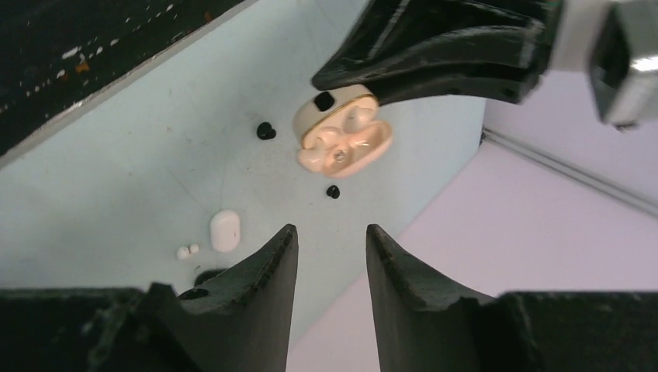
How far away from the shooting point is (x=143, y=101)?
31.0cm

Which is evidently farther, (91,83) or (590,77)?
(91,83)

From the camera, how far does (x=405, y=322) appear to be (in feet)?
0.22

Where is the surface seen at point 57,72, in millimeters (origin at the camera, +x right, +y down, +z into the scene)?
(-212, -88, 256)

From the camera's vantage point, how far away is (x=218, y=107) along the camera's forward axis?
363mm

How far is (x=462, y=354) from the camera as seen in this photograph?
0.05 metres

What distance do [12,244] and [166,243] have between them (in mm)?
141

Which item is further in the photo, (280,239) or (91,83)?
(91,83)

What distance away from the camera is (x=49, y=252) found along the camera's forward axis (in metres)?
0.32

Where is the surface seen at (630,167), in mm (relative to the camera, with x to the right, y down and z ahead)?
(686, -45, 759)

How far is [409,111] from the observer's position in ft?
2.05

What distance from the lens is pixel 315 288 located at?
74.4cm

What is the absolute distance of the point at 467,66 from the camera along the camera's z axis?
0.19m

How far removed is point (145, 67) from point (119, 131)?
65 millimetres

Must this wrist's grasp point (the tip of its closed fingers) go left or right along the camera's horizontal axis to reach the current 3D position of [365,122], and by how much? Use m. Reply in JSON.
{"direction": "right", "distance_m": 0.021}

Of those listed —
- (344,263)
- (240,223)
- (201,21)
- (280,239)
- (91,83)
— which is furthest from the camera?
(344,263)

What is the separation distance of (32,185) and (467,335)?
368 mm

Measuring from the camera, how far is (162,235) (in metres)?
0.40

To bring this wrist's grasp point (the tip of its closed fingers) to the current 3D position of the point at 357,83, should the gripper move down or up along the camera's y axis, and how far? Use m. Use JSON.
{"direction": "up", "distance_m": 0.081}

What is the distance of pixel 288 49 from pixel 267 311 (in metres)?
0.36

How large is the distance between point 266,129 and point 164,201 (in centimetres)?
14.5

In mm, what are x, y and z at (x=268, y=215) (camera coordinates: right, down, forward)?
(-97, 43, 508)

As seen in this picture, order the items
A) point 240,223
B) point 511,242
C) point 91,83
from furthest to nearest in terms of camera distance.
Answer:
point 511,242
point 240,223
point 91,83

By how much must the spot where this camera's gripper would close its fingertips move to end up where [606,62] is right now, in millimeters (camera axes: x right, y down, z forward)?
(125, -74, 0)

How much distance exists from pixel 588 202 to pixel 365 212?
23.20 inches

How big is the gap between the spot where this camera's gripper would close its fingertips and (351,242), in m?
0.60

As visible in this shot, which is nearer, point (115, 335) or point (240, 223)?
point (115, 335)
